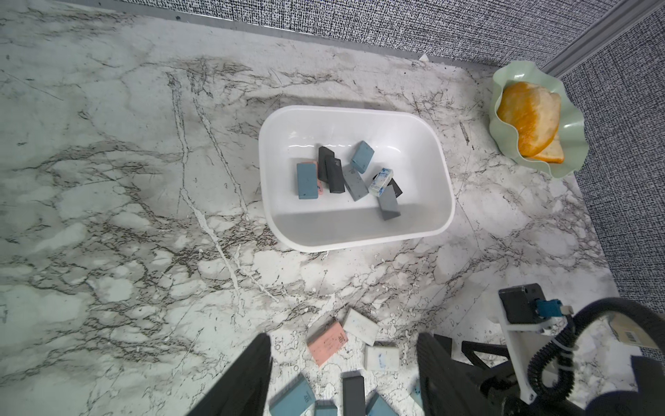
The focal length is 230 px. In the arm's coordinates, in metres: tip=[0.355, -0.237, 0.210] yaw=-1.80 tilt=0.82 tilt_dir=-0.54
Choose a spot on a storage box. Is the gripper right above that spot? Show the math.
Storage box: pixel (345, 225)
Spot straight below the gripper: (287, 308)
Error right in the picture ≈ 0.072 m
Error up in the picture ≈ 0.097 m
Picture right, in the arm's axes = (cos(yaw), sin(yaw)) = (cos(-1.80), sin(-1.80)) = (-0.227, -0.974)
Picture up, in the arm's axes = (-sin(yaw), cos(yaw)) = (0.974, -0.227)
Move = error right × picture right + error up × picture up = 0.072 × (-0.227, -0.974) + 0.097 × (0.974, -0.227) = (0.078, -0.092) m
Target = tip + move = (0.355, -0.237) + (0.078, -0.092) = (0.433, -0.329) m
Length of the move = √(0.078² + (-0.092)²) = 0.121 m
Lined up (within 0.02 m)? 0.121 ≥ 0.02, so no
